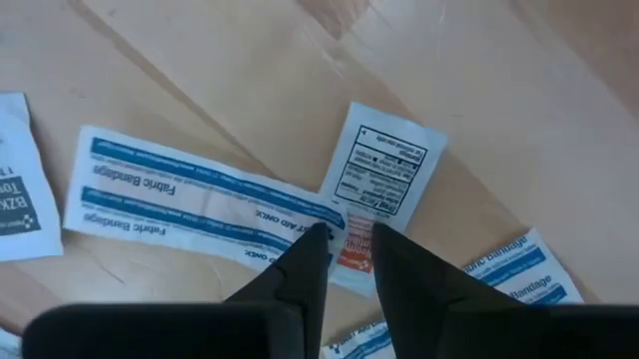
How far away does the surface at x=346, y=296 sit from the point where this was shot? Report lengths in centimetres. -> The camera is 10.5 centimeters from the surface at x=346, y=296.
Given 7 centimeters, is the surface at x=556, y=89 nearer the camera than that? Yes or no? -> no
Let me know whether the surface at x=203, y=73 is farther from the camera than 4 centimeters. Yes or no? -> yes
What distance separates the surface at x=564, y=212 from the camera? Report lengths in centimetres. -> I'd say 9.4 centimeters.
Measure the straight-line distance from the surface at x=346, y=296 to the surface at x=625, y=219. Report lengths in centimetres. -> My estimate is 8.5 centimeters.
Depth estimate for the surface at x=78, y=66, please. Report lengths in centimetres. -> Around 9.1 centimeters.
How far into the scene is the surface at x=488, y=282, counting from the camera? Report lengths in centimetres. -> The camera is 10.1 centimeters from the surface at x=488, y=282.
Estimate how far the surface at x=203, y=73 lies from the surface at x=78, y=66 in the physical scene. Report lengths in centimetres. -> Approximately 3.6 centimeters.
